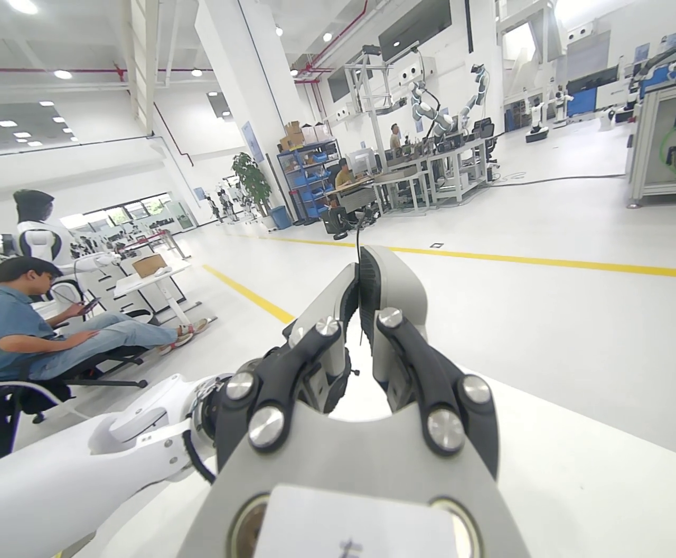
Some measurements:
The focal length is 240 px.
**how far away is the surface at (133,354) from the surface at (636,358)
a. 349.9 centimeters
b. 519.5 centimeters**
a

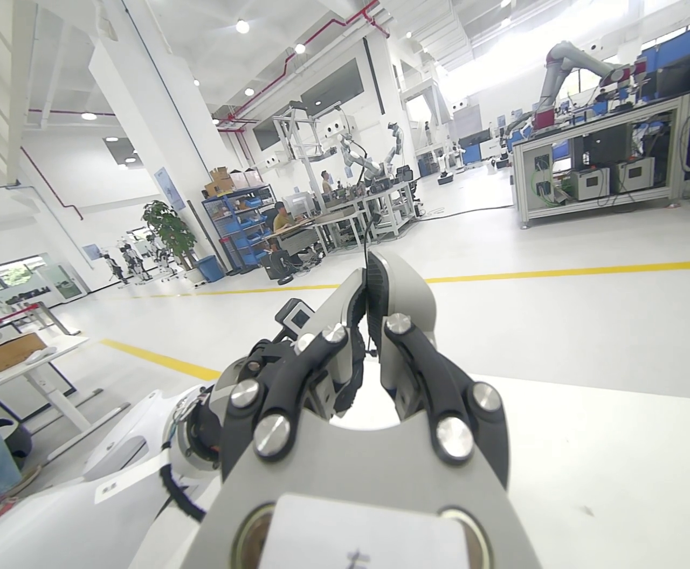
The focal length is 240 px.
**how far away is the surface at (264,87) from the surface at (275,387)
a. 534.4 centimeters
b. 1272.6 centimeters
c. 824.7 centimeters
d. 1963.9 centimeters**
c

